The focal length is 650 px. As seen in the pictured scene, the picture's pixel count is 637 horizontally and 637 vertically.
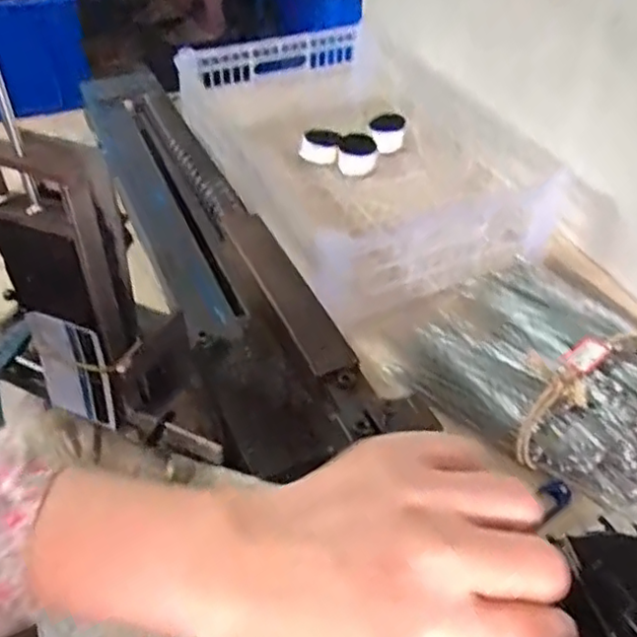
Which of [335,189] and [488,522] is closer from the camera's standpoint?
[488,522]

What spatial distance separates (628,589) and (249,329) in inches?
12.98

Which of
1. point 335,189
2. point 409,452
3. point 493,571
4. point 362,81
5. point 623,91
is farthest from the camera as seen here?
point 362,81

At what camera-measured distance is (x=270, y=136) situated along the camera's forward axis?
82.9cm

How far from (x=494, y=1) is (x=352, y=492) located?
2.089ft

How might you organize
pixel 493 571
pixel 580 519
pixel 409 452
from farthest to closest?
pixel 580 519 > pixel 409 452 > pixel 493 571

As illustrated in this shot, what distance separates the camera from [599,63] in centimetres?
60.0

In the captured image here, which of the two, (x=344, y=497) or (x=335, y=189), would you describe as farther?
(x=335, y=189)

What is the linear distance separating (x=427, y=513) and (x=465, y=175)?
1.923 ft

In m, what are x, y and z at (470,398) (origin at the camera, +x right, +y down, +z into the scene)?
(0.132, 0.070, 0.567)

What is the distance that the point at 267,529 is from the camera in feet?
0.787

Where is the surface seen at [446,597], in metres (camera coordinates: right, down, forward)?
(0.041, 0.088, 0.207)

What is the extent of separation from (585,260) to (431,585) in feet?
1.839

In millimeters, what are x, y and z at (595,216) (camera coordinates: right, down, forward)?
(282, -104, 666)

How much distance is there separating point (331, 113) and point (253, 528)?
0.696 m

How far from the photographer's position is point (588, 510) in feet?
1.618

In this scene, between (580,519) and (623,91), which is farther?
(623,91)

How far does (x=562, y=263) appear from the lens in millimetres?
699

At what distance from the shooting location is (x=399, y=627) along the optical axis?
205 millimetres

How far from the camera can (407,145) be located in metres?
0.825

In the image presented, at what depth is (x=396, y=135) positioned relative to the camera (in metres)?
0.821

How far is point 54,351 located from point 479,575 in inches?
12.09

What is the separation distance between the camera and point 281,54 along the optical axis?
79.9cm
